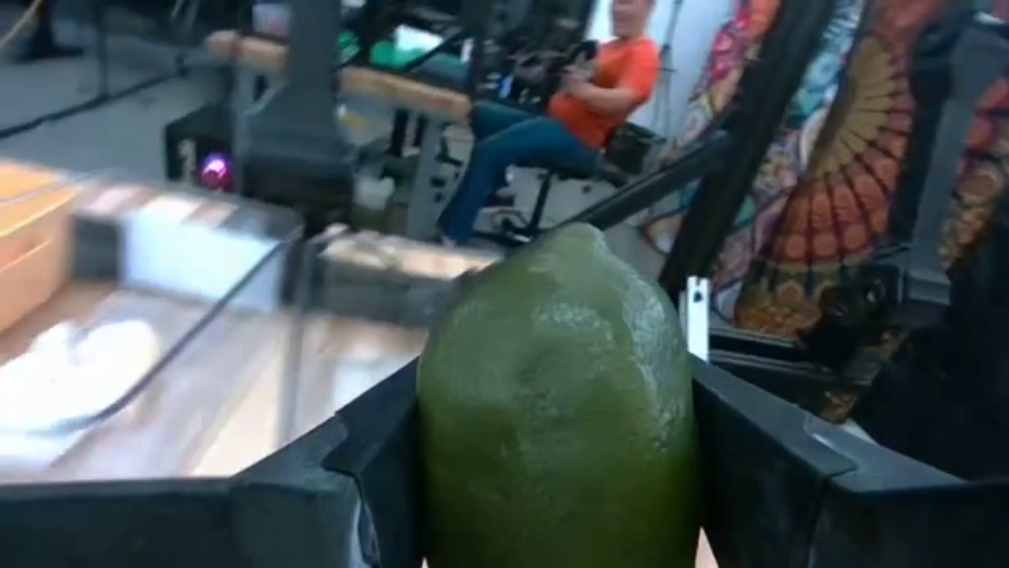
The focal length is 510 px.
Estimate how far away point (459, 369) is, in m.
0.080
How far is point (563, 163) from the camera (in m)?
2.150
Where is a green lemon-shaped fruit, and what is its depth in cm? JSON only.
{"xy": [551, 412], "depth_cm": 7.5}
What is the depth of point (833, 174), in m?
2.198
